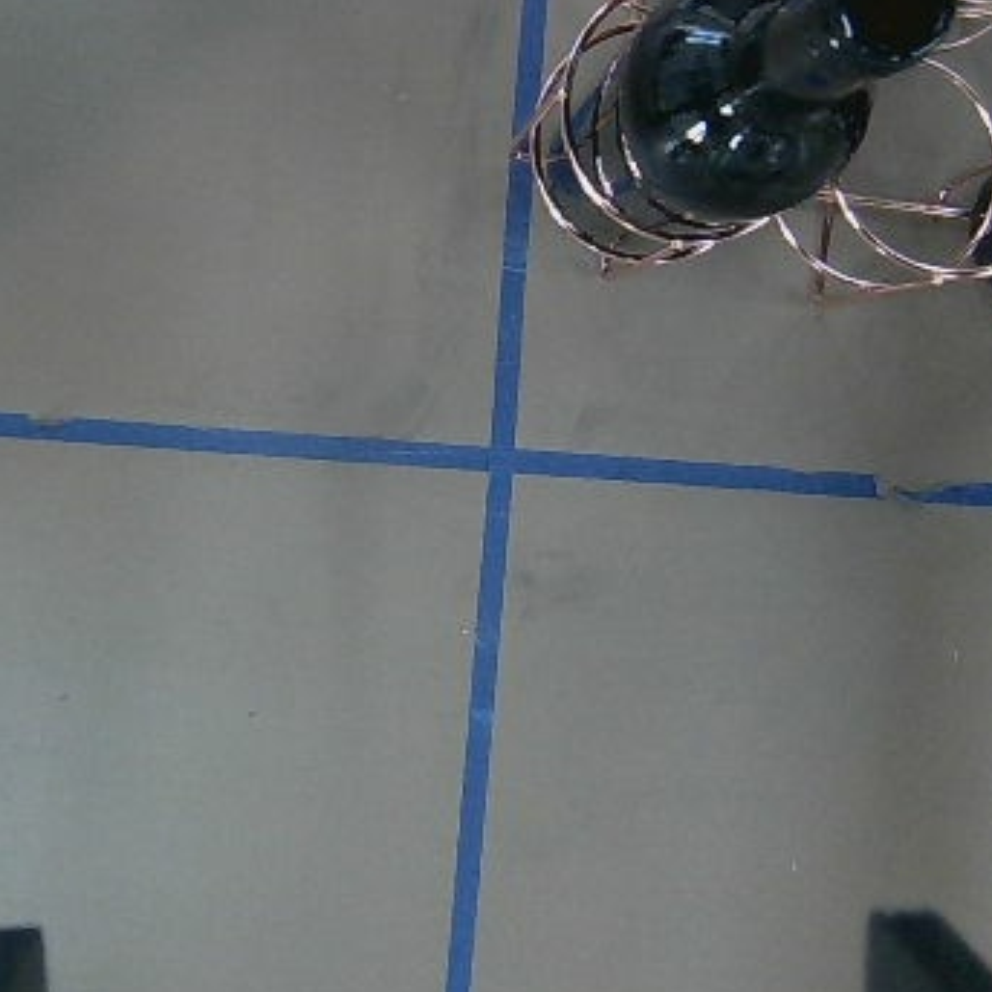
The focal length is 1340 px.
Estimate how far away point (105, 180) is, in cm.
53.0
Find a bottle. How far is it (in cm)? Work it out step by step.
Pixel: (730, 108)
Edges: (654, 11), (848, 157)
Apparent size = sqrt((848 - 654)**2 + (157 - 11)**2) = 243 px
True size ~ 6.7 cm
Depth = focal length * true size / apparent size = 1340 * 6.7 / 243 = 36.9 cm
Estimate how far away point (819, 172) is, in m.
0.370
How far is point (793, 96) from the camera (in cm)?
33.8
